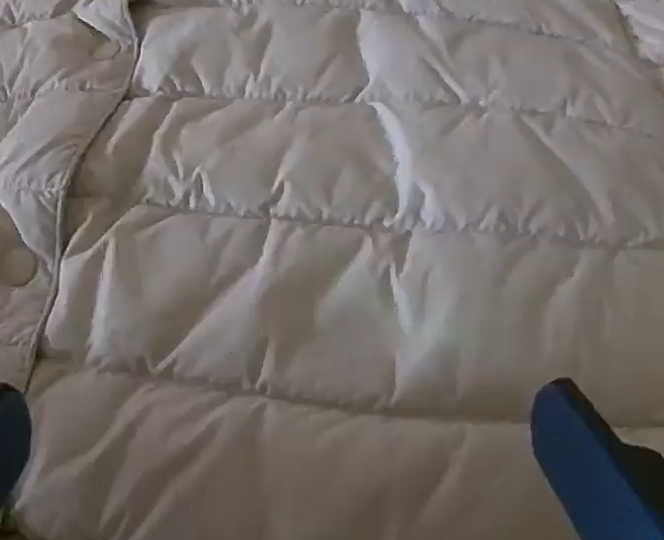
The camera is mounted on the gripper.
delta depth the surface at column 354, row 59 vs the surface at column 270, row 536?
7.1 centimetres
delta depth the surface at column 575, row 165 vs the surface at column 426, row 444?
3.8 centimetres
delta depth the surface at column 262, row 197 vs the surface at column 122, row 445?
3.3 centimetres
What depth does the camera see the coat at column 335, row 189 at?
15.8 centimetres
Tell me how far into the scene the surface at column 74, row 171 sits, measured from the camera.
16.1 centimetres
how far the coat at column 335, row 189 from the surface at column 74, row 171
7.4 centimetres
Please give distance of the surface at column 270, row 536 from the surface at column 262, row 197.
8.4 centimetres
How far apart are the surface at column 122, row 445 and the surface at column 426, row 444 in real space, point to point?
6.5 centimetres
